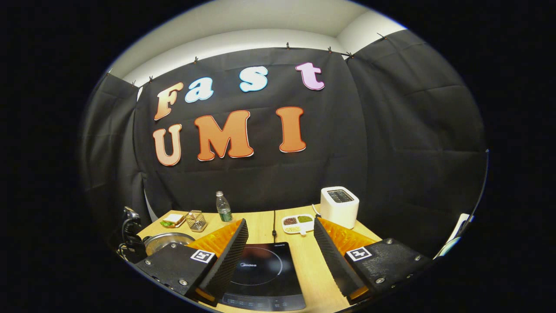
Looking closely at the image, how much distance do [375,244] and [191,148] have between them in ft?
3.16

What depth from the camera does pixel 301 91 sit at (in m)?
0.80

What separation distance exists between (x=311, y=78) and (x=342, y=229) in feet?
3.33

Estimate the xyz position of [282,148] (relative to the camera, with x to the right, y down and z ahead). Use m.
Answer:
(0.022, -0.073, 0.806)

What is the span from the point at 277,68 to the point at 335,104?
50.1 cm

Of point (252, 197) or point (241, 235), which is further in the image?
point (252, 197)

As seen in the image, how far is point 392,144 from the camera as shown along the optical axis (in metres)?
0.67

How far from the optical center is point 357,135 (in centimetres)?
82.2

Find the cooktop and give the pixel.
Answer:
[260, 274]

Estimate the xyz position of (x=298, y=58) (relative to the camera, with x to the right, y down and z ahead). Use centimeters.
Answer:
(15.0, -88.6, 79.6)

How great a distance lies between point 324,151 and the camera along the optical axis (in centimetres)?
81.9

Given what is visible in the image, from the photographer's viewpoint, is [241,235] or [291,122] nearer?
[241,235]

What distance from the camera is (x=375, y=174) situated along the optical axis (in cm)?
78.3

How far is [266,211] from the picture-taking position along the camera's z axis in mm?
824

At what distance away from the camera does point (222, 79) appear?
0.77 metres

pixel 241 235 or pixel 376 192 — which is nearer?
pixel 241 235

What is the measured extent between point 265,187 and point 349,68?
1297mm

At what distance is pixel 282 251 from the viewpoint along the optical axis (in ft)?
1.18

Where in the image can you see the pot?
[167,241]
